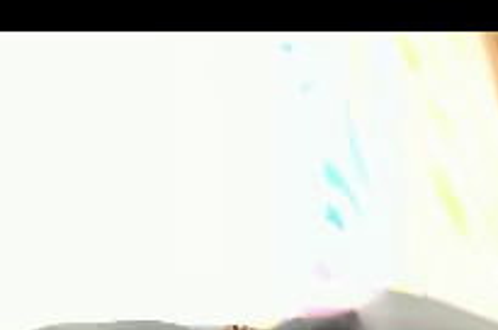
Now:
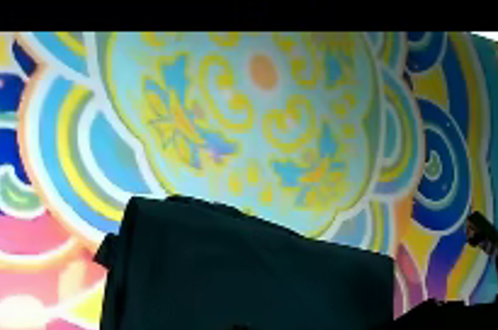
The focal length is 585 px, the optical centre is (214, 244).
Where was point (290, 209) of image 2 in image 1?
[144, 285]
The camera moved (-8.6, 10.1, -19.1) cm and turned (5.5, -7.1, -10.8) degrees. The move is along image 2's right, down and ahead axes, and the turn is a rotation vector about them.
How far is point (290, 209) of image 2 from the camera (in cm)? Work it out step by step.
Same point in image 1: (144, 285)
Lens distortion: small
With the camera's turn undone = (144, 285) rotated by (-5.5, 7.1, 10.8) degrees = (204, 334)
Parallax in y = 334 - 209 = 125 px
Pixels from centre = 334 - 244 = 90 px
Depth = (focal length × move down - pixels from centre × move ahead) / parallax = (585 × 10.1 - 90 × (-19.1)) / 125 = (5908.5 - (-1719)) / 125 = 7627.5 / 125 = 61.0 cm
